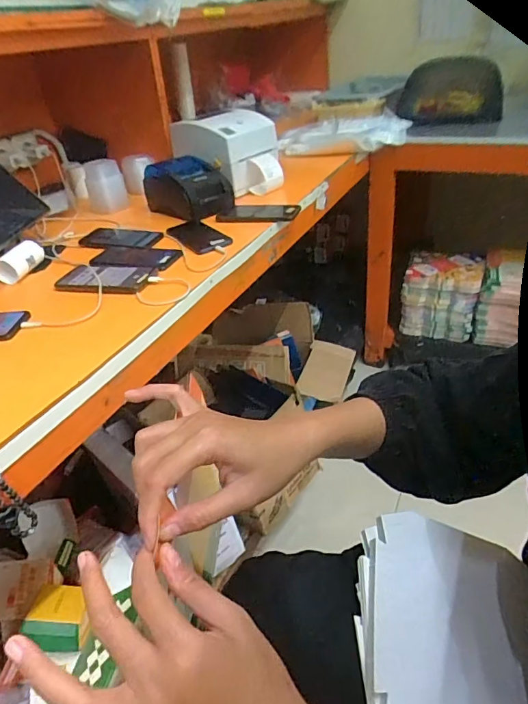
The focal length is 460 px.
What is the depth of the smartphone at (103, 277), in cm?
80.3
